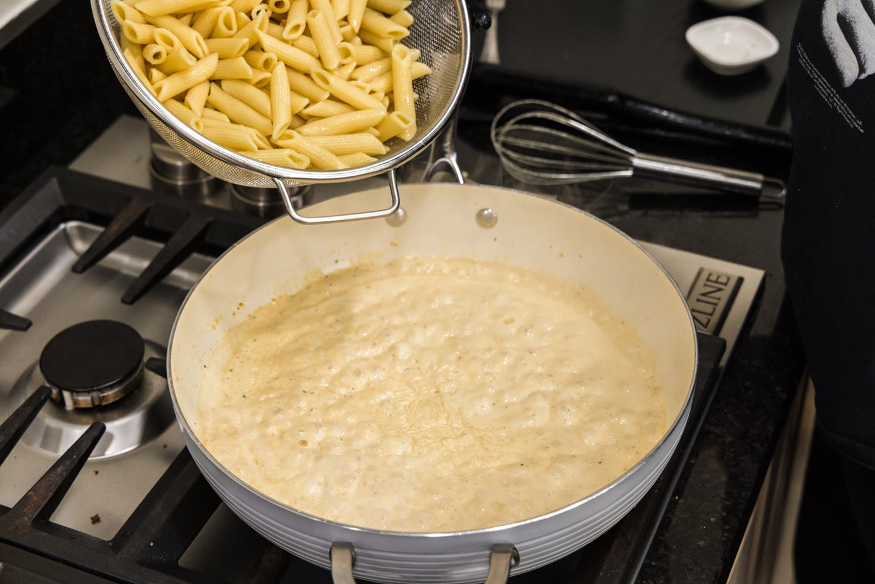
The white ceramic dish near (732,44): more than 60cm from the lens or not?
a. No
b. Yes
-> b. Yes
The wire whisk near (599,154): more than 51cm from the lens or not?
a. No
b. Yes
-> b. Yes
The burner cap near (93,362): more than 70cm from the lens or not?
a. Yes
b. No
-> a. Yes
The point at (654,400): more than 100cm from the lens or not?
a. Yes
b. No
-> b. No
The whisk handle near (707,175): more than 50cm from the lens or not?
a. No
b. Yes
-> b. Yes
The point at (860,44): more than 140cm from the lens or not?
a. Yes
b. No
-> b. No
